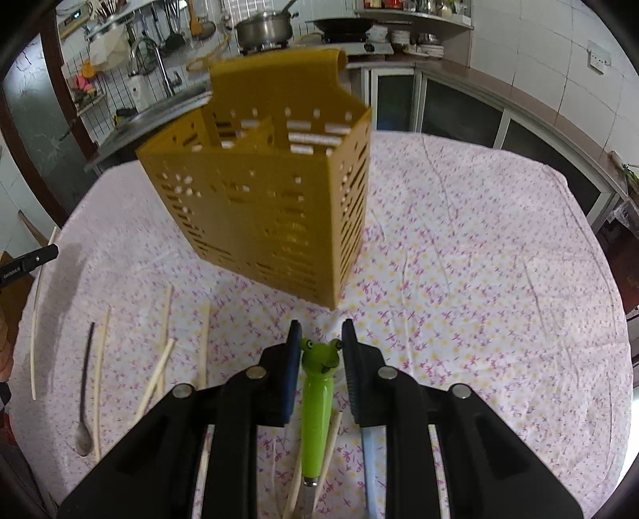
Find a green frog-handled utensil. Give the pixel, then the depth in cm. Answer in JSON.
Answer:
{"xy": [317, 383], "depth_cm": 11.0}

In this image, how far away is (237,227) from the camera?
15.3cm

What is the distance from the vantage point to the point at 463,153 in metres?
0.309

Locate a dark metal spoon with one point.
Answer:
(83, 399)

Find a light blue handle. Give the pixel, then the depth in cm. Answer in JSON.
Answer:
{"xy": [369, 470], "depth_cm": 11.8}

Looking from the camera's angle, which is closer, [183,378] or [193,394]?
[193,394]

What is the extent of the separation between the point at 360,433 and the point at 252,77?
0.851ft

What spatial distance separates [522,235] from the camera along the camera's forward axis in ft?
0.697

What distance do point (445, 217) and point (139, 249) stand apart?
0.362 meters

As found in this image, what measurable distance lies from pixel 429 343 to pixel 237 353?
0.485ft

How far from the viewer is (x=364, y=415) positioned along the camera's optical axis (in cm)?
6.1

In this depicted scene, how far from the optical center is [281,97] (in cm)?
14.3

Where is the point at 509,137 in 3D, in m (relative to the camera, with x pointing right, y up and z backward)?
(0.749, 0.497, -0.663)

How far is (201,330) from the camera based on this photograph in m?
0.187

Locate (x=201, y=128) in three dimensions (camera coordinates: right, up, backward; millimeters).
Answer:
(-104, 116, -173)

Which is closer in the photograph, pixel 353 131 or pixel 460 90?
pixel 353 131

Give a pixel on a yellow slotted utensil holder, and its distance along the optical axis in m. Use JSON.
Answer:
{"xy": [271, 199], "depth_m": 0.119}

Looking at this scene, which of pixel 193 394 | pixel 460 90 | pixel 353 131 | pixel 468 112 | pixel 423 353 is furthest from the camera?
pixel 468 112

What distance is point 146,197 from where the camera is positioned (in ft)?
1.015

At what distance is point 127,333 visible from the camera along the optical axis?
0.185 m

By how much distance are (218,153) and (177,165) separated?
4.3 centimetres
